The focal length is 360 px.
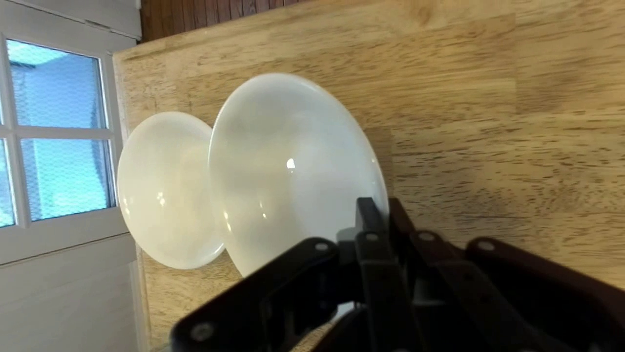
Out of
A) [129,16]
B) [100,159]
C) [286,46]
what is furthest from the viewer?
[129,16]

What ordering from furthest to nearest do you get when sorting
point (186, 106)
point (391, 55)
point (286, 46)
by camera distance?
point (186, 106), point (286, 46), point (391, 55)

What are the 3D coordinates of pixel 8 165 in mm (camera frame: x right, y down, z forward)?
(-961, -41, 1123)

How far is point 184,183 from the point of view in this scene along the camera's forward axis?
33.2 centimetres

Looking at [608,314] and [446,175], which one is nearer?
[608,314]

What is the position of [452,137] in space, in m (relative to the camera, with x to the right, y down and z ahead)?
(0.095, -0.028, 0.249)

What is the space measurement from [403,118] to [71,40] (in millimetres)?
1484

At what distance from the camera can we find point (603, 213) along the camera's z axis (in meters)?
0.22

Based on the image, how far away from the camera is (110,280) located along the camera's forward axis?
1.38 meters

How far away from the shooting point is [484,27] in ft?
0.77

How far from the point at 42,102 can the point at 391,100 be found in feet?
4.59

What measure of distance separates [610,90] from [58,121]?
1527mm

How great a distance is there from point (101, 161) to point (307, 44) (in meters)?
1.40

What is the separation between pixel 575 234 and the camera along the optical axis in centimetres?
22.5

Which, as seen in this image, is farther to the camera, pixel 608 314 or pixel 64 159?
pixel 64 159

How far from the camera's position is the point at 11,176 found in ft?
3.69

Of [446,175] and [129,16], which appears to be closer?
[446,175]

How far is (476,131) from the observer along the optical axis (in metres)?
0.24

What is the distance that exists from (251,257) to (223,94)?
0.532 feet

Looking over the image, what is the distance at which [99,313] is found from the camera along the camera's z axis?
4.421 ft

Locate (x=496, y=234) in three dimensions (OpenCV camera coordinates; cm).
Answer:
(12.3, 3.8, 24.3)

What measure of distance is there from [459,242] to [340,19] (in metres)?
0.19

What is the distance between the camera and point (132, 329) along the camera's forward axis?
146.9 centimetres
